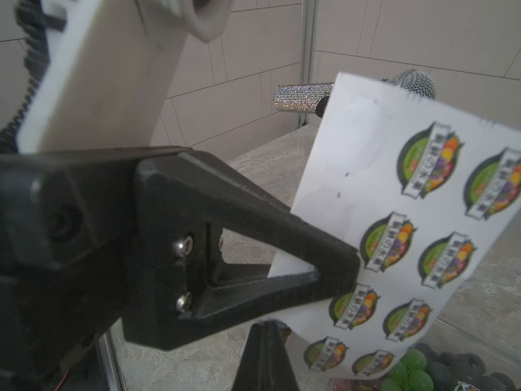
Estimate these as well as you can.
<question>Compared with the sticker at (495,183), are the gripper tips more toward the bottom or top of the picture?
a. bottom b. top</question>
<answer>a.</answer>
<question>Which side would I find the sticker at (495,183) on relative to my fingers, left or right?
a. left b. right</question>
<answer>b.</answer>
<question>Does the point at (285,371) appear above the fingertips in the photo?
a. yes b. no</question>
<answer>b.</answer>
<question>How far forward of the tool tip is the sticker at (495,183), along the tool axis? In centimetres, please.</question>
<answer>0.6 centimetres</answer>
